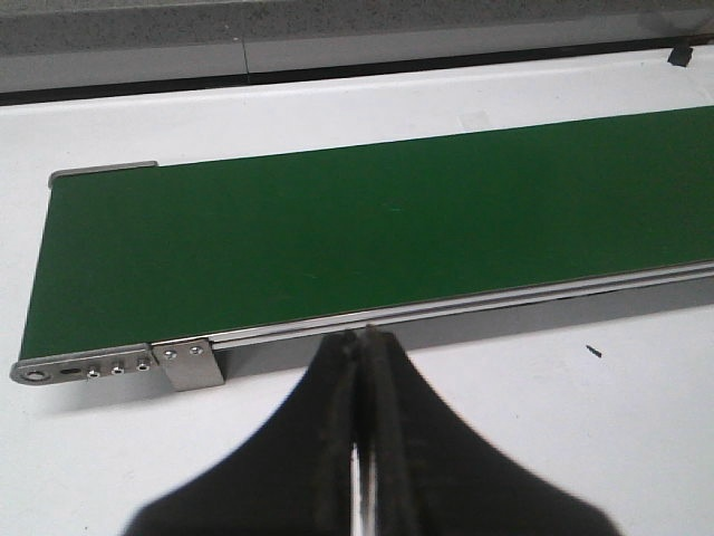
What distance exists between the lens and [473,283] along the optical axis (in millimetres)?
369

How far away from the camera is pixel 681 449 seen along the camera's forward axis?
15.04 inches

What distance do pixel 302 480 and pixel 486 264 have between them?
331 mm

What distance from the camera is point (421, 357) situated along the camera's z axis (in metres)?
0.416

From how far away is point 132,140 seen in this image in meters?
0.535

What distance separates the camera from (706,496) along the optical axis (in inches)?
14.35

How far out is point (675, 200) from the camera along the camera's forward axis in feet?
1.389

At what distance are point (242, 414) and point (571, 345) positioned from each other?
251mm

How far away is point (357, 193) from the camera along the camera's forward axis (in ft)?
1.359

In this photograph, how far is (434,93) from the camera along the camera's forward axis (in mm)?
598

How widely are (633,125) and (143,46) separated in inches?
17.76

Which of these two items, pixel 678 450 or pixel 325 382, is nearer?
pixel 325 382

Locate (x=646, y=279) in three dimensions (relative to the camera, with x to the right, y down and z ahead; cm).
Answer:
(20.1, 2.4, 38.6)

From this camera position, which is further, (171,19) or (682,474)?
(171,19)

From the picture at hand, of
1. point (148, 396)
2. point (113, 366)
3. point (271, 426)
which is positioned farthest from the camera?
point (148, 396)

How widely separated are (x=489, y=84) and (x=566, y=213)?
0.253 meters

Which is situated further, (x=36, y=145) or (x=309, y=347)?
(x=36, y=145)

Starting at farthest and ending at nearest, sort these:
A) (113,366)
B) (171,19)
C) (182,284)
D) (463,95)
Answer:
(463,95) > (171,19) > (182,284) > (113,366)

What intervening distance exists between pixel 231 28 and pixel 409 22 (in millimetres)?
179

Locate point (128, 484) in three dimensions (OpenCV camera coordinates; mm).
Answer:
(-147, 153, 357)

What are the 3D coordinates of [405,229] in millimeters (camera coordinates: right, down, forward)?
(34, -11, 395)

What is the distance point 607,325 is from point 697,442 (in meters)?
0.098

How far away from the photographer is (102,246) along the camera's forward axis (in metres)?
0.379
